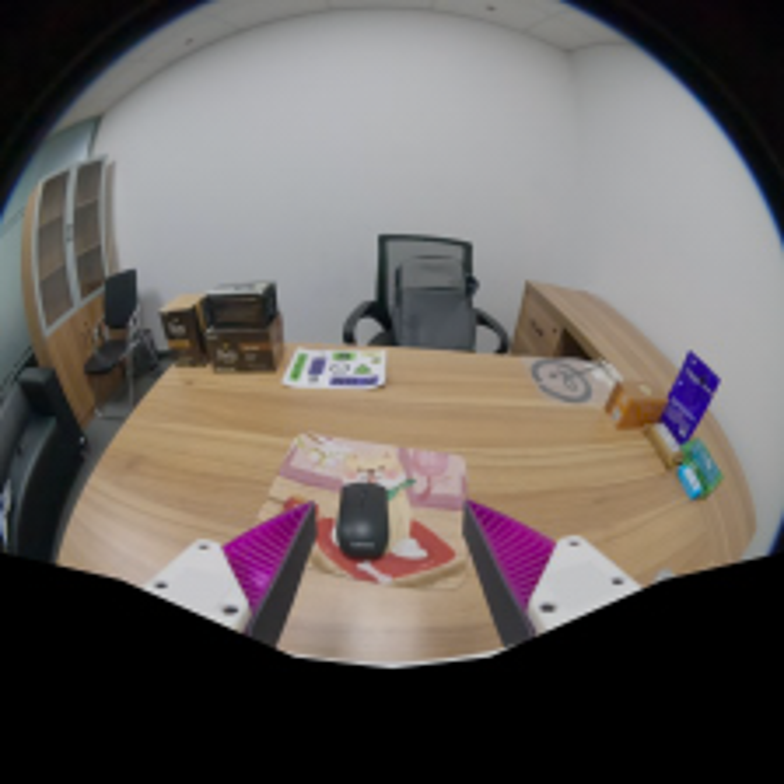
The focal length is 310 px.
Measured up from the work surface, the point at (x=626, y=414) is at 4 cm.
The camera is 34 cm above the work surface.
